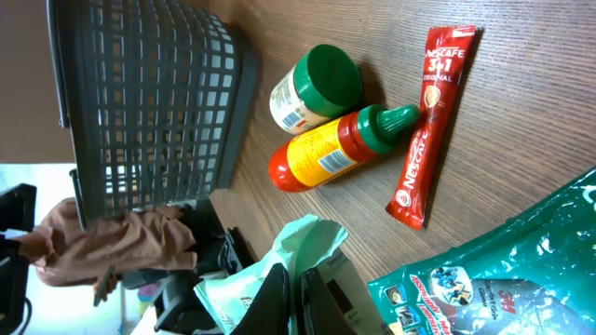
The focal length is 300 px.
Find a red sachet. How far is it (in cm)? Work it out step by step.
Location: (450, 38)
Edge pixels: (400, 221), (453, 27)
Apparent size = sqrt((453 - 400)^2 + (221 - 27)^2) = 201 px
Physical size: about 15.2 cm
Distance = focal length * physical size / apparent size = 300 * 15.2 / 201 = 22.7 cm
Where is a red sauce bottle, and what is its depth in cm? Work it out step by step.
Location: (345, 143)
Edge pixels: (333, 120), (354, 165)
Apparent size = sqrt((354 - 333)^2 + (165 - 120)^2) = 50 px
Physical size: about 4.6 cm
Distance = focal length * physical size / apparent size = 300 * 4.6 / 50 = 27.6 cm
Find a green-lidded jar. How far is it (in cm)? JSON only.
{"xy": [318, 92], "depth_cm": 27.1}
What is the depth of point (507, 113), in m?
0.190
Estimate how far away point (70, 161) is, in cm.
84.6
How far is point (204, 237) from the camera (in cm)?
159.7
